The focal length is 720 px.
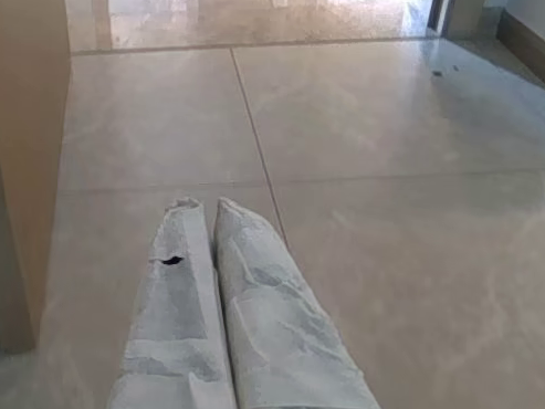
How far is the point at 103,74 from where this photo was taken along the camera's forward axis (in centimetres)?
170.3

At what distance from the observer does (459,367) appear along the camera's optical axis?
1.039 m

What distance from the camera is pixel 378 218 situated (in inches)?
51.55

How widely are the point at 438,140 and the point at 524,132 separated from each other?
0.614 ft

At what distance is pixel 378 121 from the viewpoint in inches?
62.71

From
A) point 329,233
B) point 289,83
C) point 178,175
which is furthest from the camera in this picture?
point 289,83

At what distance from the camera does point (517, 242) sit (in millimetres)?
1279

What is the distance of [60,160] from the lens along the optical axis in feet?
4.491

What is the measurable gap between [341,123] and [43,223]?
0.710 meters

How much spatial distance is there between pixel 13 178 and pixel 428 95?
3.527ft

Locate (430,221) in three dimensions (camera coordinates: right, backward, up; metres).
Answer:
(0.264, -1.314, -0.033)

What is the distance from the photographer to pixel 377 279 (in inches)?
46.26

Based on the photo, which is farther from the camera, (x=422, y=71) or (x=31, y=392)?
(x=422, y=71)

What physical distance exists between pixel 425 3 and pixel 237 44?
0.521m

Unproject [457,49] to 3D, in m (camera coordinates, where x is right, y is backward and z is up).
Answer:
(0.436, -1.908, 0.375)

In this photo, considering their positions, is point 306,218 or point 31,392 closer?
point 31,392

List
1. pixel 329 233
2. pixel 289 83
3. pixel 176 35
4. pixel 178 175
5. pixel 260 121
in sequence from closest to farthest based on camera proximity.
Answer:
pixel 329 233
pixel 178 175
pixel 260 121
pixel 289 83
pixel 176 35

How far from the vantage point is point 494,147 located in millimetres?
1534

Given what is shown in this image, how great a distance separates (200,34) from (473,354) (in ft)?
3.863

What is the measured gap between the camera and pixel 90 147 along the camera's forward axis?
1432 mm

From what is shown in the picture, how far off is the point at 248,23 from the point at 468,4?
54.4cm

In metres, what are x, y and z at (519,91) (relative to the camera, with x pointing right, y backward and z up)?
(0.531, -1.742, 0.245)

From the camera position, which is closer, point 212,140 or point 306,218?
point 306,218
